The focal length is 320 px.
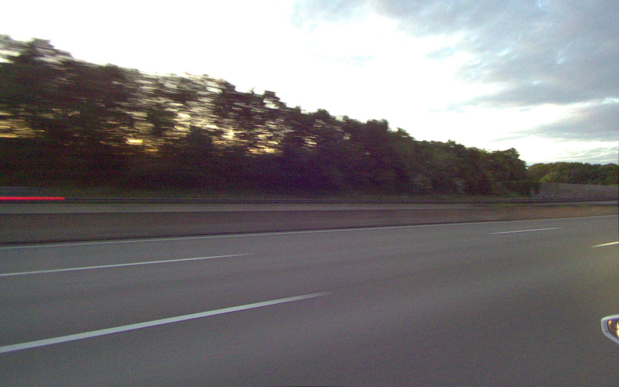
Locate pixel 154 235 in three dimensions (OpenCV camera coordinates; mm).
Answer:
(-5210, 1250, 10498)

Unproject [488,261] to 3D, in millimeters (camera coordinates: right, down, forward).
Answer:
(4260, 1514, 7640)

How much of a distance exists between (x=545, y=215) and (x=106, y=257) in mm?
29711

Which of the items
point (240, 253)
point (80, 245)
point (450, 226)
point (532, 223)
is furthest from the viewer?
point (532, 223)

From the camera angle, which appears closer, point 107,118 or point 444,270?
point 444,270

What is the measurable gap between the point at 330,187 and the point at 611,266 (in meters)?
38.1

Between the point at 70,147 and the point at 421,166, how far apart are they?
51449 millimetres

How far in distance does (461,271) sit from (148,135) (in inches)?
1371

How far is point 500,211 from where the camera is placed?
22045mm

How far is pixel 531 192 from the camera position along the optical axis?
245 ft

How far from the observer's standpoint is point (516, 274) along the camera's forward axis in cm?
638

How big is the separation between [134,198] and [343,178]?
2772cm

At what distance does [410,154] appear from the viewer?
183 feet

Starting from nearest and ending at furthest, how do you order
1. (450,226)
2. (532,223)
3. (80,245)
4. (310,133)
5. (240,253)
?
1. (240,253)
2. (80,245)
3. (450,226)
4. (532,223)
5. (310,133)

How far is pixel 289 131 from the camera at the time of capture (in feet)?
150

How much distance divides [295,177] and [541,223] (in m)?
27.6

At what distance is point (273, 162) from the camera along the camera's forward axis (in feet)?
132

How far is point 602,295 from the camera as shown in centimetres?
509

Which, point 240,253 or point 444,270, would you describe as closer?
point 444,270

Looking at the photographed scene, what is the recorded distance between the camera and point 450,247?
31.6 feet

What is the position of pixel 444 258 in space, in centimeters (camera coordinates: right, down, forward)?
(326, 149, 781)

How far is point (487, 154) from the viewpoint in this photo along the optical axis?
3146 inches

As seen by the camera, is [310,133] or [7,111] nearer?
[7,111]
